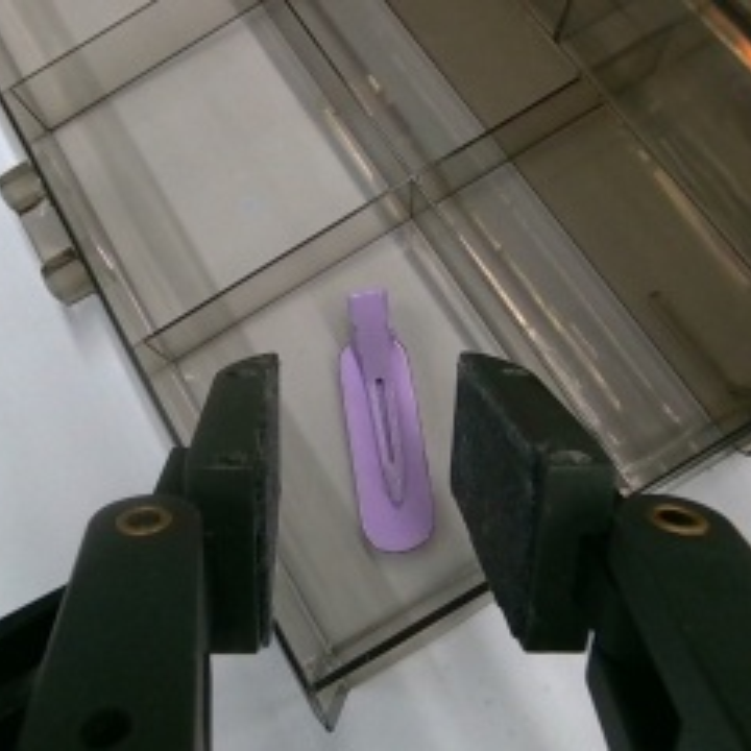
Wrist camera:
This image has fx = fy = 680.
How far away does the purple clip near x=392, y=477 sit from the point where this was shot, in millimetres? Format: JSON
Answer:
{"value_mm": 141}
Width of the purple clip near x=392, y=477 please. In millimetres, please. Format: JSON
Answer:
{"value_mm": 14}
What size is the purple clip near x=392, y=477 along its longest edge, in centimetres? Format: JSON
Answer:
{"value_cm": 5.4}
